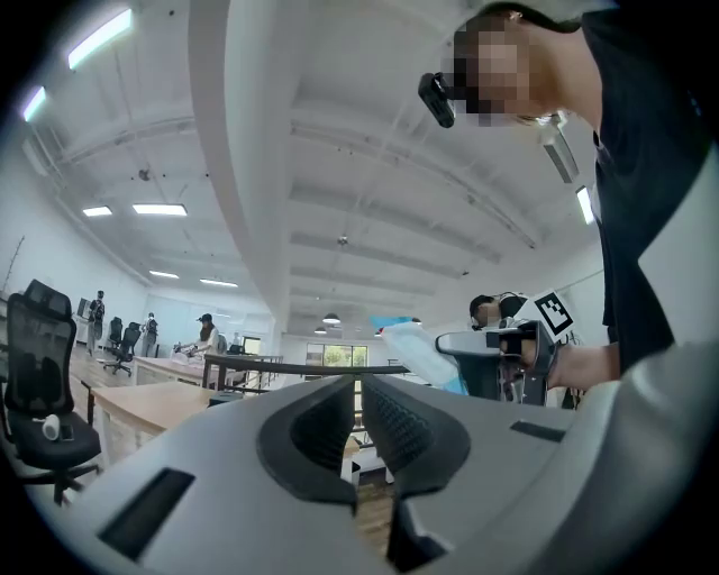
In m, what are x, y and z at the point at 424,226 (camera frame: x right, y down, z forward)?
(1.435, -1.401, 3.473)

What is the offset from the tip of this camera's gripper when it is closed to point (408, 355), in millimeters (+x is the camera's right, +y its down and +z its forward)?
(59, 35, 105)

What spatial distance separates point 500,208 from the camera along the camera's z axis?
2.477 metres

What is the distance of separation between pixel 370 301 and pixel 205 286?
21.649 ft

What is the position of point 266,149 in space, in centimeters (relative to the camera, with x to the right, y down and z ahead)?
(-90.3, -137.9, 126.7)

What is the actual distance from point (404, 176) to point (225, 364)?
334.7cm

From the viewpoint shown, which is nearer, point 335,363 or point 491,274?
point 491,274

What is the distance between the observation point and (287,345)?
6.561m

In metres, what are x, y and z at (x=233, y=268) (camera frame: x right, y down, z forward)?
(-4.284, -0.713, 5.010)

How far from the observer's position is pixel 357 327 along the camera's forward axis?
23.382ft

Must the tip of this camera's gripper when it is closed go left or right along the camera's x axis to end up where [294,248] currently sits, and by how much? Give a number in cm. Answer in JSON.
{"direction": "left", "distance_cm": 174.0}

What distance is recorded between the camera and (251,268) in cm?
217.5

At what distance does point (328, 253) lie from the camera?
460.1cm

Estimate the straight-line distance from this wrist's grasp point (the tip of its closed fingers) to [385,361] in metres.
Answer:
7.577

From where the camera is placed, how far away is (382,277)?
19.595 ft

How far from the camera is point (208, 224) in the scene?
322.5 centimetres

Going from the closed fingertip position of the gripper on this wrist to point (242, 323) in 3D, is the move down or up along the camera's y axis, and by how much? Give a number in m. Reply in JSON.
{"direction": "down", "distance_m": 1.167}

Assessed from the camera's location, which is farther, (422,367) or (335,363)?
(335,363)

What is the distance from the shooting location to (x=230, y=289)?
5385mm

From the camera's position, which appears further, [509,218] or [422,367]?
[509,218]

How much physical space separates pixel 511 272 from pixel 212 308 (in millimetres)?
9878

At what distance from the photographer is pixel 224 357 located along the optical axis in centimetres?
113.7

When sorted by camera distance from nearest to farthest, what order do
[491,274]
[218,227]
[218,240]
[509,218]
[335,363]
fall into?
[509,218] < [218,227] < [218,240] < [491,274] < [335,363]

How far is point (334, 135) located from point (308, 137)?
1.059 ft

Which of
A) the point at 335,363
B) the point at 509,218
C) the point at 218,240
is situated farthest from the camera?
the point at 335,363

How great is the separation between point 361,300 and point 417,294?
2366 millimetres

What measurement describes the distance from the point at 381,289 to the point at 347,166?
4.570 m
